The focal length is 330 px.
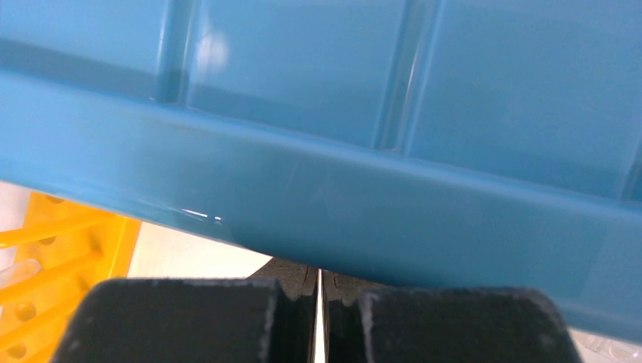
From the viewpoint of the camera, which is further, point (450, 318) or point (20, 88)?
point (20, 88)

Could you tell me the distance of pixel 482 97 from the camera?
0.089 m

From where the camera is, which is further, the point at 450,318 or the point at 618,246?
the point at 618,246

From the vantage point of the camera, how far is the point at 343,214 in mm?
78

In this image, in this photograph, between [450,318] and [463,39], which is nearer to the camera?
[450,318]

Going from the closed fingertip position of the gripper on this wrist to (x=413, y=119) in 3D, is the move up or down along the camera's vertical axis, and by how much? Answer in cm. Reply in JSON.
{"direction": "up", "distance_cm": 3.4}

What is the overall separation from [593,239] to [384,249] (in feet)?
0.152

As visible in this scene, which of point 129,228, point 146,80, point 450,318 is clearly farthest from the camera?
point 129,228

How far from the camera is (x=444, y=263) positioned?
0.252 ft

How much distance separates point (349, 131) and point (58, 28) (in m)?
0.095

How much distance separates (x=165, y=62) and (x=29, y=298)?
190 mm

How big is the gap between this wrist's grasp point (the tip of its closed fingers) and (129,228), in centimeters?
15.4

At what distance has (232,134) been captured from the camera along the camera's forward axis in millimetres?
79

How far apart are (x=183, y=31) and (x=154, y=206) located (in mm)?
52

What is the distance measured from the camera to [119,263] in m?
0.227

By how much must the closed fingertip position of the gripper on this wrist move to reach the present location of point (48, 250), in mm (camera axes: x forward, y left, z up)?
(51, 169, -26)

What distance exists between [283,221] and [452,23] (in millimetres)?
69

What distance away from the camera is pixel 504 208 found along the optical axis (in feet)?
0.241

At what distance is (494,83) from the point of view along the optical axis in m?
0.088

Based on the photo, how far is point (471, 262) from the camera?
76 millimetres

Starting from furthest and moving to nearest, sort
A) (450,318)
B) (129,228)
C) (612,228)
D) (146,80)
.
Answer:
(129,228), (146,80), (612,228), (450,318)

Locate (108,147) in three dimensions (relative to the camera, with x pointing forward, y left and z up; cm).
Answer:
(8.3, 5.5, 0.9)

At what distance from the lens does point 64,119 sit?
0.083m

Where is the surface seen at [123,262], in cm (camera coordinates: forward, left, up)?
(23.0, 14.2, -5.8)

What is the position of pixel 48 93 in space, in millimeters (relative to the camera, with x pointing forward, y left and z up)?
(83, 71, 23)

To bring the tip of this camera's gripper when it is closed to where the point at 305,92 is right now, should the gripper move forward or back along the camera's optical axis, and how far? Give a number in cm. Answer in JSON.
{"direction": "back", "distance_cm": 5.5}
